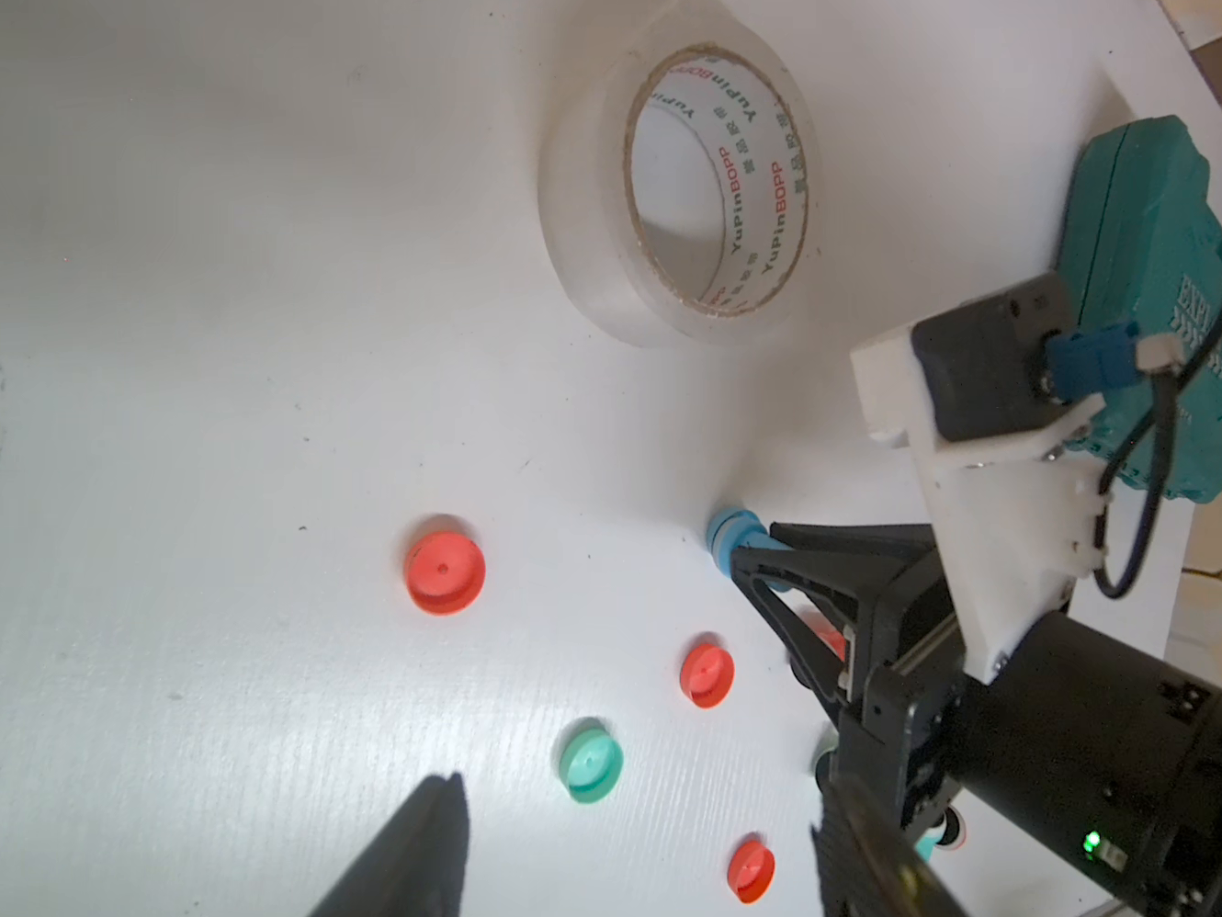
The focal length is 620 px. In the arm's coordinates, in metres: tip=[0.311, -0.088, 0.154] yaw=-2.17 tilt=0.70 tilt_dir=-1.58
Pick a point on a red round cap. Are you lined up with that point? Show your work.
Red round cap: at (446, 563)
Spot straight below the gripper: (411, 588)
Gap right in the image ≈ 0.013 m
Gap up in the image ≈ 0.006 m
Image right, in the arm's axes = (cos(yaw), sin(yaw)) = (cos(-2.17), sin(-2.17)) = (-0.564, -0.826)
Image up, in the arm's axes = (-sin(yaw), cos(yaw)) = (0.826, -0.564)
Move = gap right · image right + gap up · image up = 0.013 · (-0.564, -0.826) + 0.006 · (0.826, -0.564) = (-0.002, -0.014) m
New position = tip + move = (0.311, -0.088) + (-0.002, -0.014) = (0.309, -0.102) m
Length of the move = √((-0.002)² + (-0.014)²) = 0.014 m
Lined up (within 0.02 m)? 0.014 < 0.02, so yes
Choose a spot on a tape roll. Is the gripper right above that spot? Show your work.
Tape roll: at (679, 161)
Spot straight below the gripper: (411, 588)
Gap right in the image ≈ 0.108 m
Gap up in the image ≈ 0.148 m
Image right, in the arm's axes = (cos(yaw), sin(yaw)) = (cos(-2.17), sin(-2.17)) = (-0.564, -0.826)
Image up, in the arm's axes = (-sin(yaw), cos(yaw)) = (0.826, -0.564)
Move = gap right · image right + gap up · image up = 0.108 · (-0.564, -0.826) + 0.148 · (0.826, -0.564) = (0.061, -0.173) m
New position = tip + move = (0.311, -0.088) + (0.061, -0.173) = (0.372, -0.261) m
Length of the move = √(0.061² + (-0.173)²) = 0.183 m
Lined up (within 0.02 m)? 0.183 ≥ 0.02, so no
